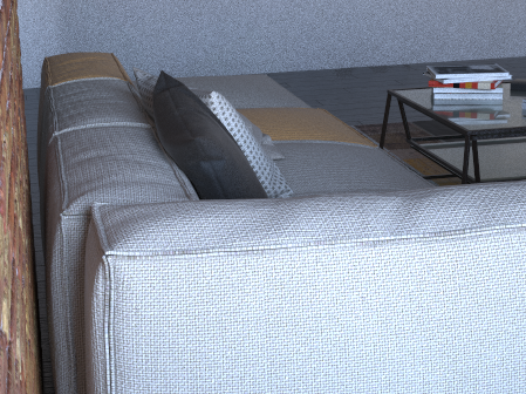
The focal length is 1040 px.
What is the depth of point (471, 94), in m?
3.920
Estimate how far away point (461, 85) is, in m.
3.889
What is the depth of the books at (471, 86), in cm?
392.8
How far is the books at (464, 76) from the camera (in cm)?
391.6
